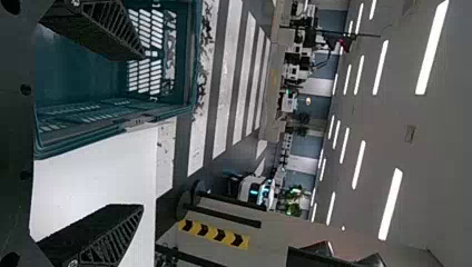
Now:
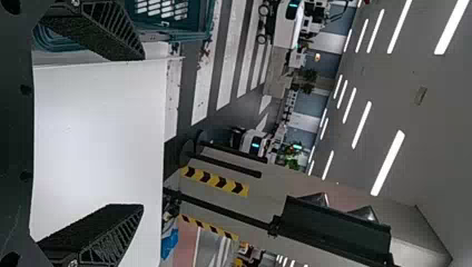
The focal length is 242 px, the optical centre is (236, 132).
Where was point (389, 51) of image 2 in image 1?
[374, 93]
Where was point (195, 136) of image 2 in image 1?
[191, 187]
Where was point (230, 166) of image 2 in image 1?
[229, 217]
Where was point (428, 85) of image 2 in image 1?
[415, 123]
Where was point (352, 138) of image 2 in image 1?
[351, 178]
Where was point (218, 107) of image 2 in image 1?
[214, 156]
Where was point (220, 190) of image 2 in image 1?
[219, 244]
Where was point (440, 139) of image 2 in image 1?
[437, 176]
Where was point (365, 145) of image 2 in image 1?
[365, 185]
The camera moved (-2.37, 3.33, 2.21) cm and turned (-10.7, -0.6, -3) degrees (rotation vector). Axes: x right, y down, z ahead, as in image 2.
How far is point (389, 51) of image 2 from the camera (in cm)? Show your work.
Same point in image 1: (374, 93)
Lens distortion: small
Without the rotation = (374, 93) rotated by (10.7, 0.6, 3) degrees = (387, 52)
Parallax in x = 387 - 389 = -2 px, too small to triangulate
Depth ~ 542.8 cm
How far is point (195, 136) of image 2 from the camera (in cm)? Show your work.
Same point in image 1: (191, 187)
Lens distortion: small
Without the rotation = (191, 187) rotated by (10.7, 0.6, 3) degrees = (193, 139)
Parallax in y = 139 - 136 = 3 px, too small to triangulate
Depth ~ 290.7 cm
